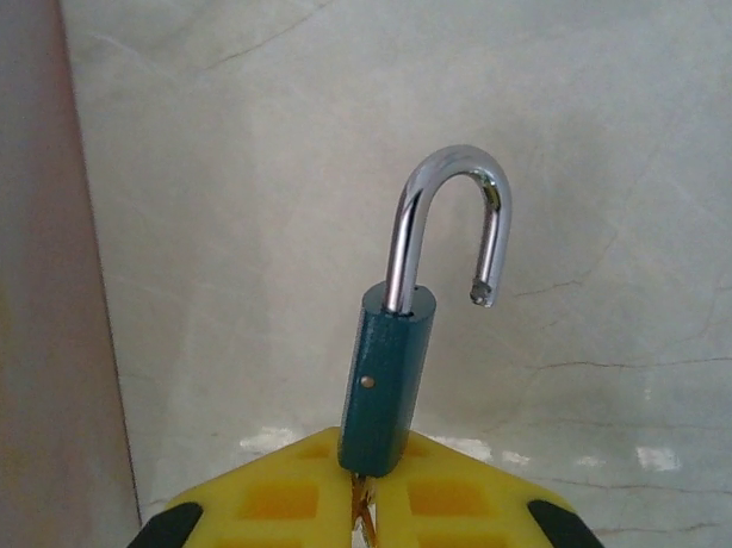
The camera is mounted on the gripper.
[request] Estimate depth: the surface at (312,41). No need to be exact.
[reply] around 4 inches
[request] The padlock seen at (385,381) closer than 3.6 inches to the lens?
[reply] yes
[request] What distance is the surface at (674,537) from the camera at? No need to be exact.
[reply] around 4 inches
[request] The surface at (312,41) to the padlock seen at (385,381), how far? No need to be exact.
[reply] around 3 inches
[request] distance camera the surface at (391,447)
No need to be exact.
[reply] around 3 inches
[request] Can you tell me which is farther away, the surface at (420,411) or the surface at (545,45)?
[reply] the surface at (420,411)
[request] Estimate depth: the surface at (78,454). No need to be exact.
[reply] around 5 inches
